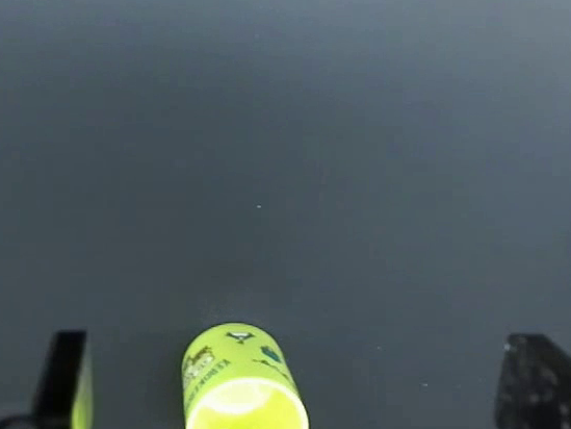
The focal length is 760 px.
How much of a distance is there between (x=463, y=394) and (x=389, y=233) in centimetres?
16.3

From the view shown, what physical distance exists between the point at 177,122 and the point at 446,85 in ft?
0.647

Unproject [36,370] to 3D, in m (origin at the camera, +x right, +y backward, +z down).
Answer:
(-0.203, -0.598, 0.128)

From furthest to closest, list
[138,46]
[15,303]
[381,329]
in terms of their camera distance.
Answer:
[381,329]
[15,303]
[138,46]

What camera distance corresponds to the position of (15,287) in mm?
575

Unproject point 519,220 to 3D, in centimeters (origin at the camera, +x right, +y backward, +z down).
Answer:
(17.8, -63.2, 0.6)

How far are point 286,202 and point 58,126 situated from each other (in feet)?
0.593

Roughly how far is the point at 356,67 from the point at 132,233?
0.205 meters

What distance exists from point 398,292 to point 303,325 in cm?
8.0

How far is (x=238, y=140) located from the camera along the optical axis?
573 mm

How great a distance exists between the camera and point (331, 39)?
1.854ft

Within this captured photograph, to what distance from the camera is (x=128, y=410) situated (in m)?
0.623

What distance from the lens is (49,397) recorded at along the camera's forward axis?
12.1 centimetres

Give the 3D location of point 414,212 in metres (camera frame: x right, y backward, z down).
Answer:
(0.097, -0.615, 0.000)

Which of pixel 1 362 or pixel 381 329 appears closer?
pixel 1 362

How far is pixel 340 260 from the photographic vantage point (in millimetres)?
616

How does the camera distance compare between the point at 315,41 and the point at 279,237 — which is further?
the point at 279,237

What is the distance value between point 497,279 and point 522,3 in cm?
20.8

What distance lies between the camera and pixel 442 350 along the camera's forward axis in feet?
2.147

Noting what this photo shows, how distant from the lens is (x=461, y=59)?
0.587 metres

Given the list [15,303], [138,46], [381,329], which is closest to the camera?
[138,46]

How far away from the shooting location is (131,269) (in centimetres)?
58.7

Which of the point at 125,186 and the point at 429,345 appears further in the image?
the point at 429,345
